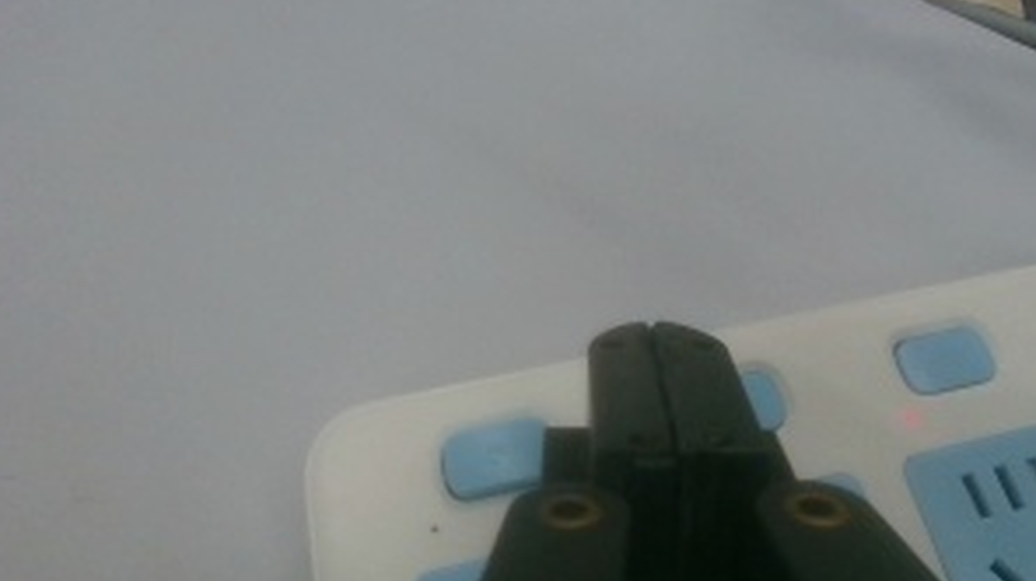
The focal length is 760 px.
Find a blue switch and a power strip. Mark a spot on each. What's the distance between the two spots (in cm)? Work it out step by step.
Blue switch: pixel (946, 362), depth ≈ 14.0 cm
Power strip: pixel (1009, 400), depth ≈ 13.7 cm
Difference across the image ≈ 1.2 cm
Depth difference = 14.0 − 13.7 = 0.3 cm
Total distance = √(difference across the image² + depth difference²) = √(1.2² + 0.3²) = 1.2 cm
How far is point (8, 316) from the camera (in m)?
0.169
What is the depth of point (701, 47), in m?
0.215
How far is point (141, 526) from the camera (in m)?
0.151
